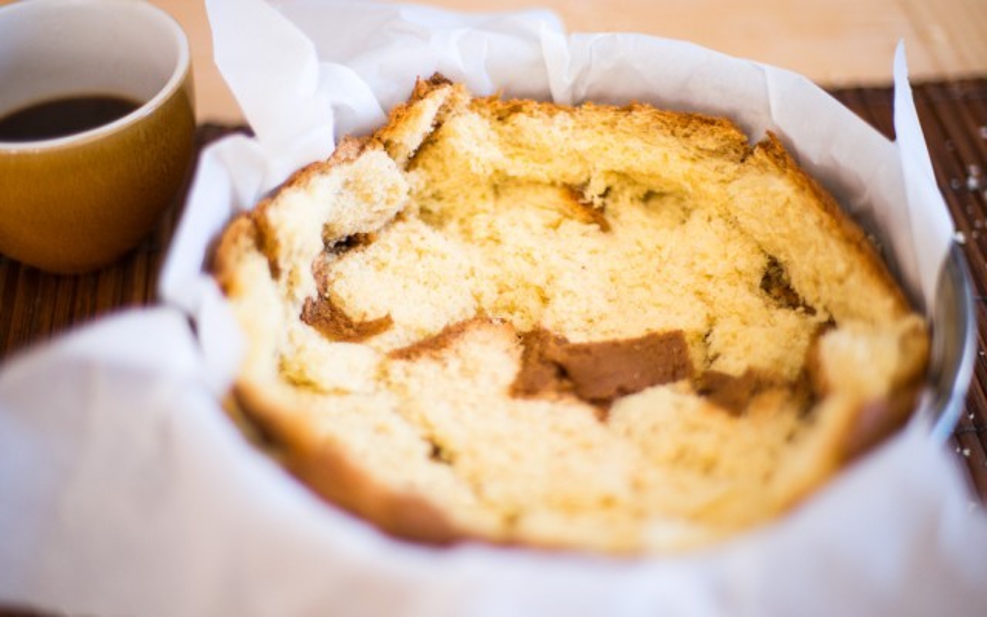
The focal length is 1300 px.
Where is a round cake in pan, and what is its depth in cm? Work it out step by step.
Location: (565, 329)
Opposite edges: (232, 304), (922, 347)
Size in pixels = sqrt((922 - 232)**2 + (347 - 304)**2) = 691 px
Real size ~ 21.5 cm
Depth = focal length * real size / size in pixels = 1300 * 21.5 / 691 = 40.4 cm
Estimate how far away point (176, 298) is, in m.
0.355
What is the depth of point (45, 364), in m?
0.334
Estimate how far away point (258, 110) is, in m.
0.413
